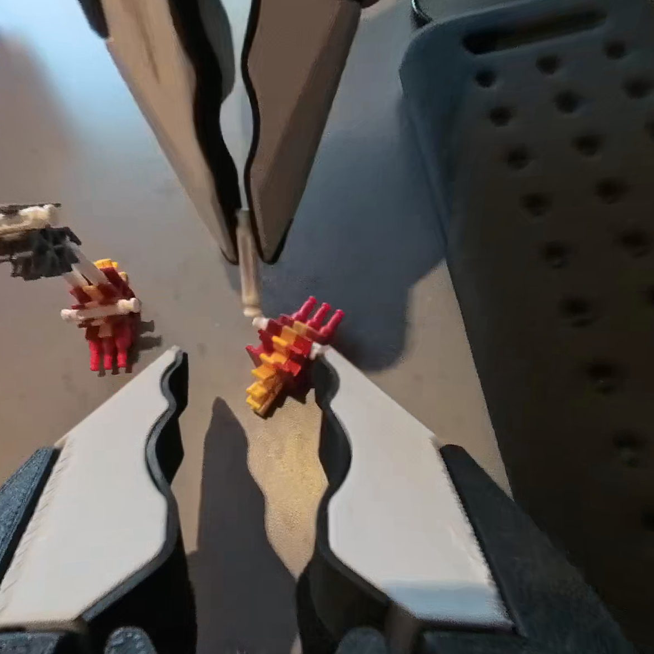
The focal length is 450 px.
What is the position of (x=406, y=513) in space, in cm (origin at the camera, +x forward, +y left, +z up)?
(7.7, -1.3, -3.3)

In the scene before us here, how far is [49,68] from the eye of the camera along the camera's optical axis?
28.3 centimetres

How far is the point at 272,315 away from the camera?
7.47 inches

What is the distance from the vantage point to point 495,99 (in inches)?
8.02

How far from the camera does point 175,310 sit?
0.194 metres

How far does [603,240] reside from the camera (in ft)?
0.561

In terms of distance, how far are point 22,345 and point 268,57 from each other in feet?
0.537

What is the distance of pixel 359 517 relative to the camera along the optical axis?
2.93 inches

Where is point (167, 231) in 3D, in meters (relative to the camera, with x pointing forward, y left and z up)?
(0.215, 0.079, 0.044)

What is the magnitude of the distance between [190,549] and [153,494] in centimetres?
9.0

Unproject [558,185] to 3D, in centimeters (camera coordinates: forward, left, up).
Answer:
(18.3, -7.7, 4.6)

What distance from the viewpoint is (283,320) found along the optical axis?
169mm

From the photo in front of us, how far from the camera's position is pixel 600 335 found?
155 mm

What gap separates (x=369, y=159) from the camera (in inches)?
8.85
